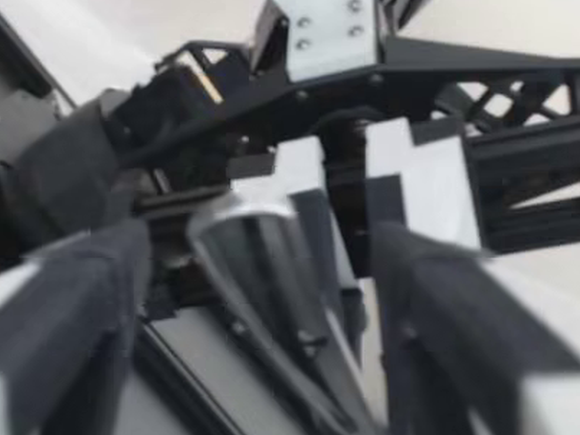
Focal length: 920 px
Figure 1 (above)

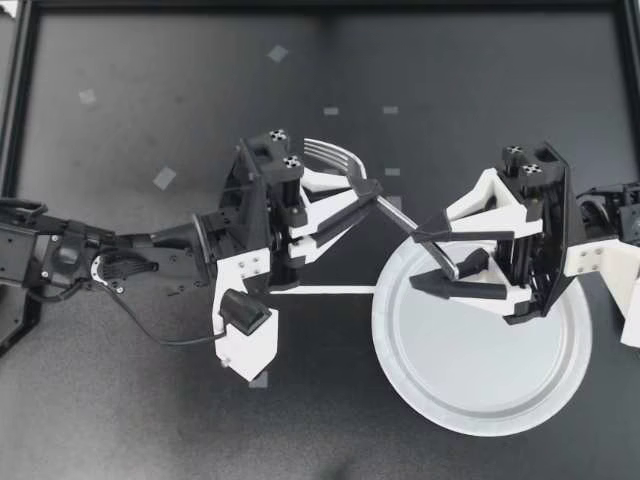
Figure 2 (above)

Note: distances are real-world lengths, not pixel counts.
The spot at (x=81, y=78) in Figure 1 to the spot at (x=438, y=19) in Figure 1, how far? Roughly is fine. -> 334 millimetres.
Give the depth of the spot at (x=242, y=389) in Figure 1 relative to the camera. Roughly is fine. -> 822 millimetres.
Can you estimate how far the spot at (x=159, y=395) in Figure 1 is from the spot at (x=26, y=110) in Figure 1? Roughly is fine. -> 239 millimetres.
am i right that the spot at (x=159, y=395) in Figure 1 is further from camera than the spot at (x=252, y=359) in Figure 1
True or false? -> False.
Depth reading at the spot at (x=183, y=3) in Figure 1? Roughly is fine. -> 888 millimetres.
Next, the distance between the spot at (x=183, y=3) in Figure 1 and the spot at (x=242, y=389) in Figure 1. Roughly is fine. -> 372 millimetres.
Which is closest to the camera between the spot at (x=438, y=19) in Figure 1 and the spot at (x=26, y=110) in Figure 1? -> The spot at (x=26, y=110) in Figure 1.
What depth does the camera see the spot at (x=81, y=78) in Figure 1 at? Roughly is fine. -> 848 millimetres.
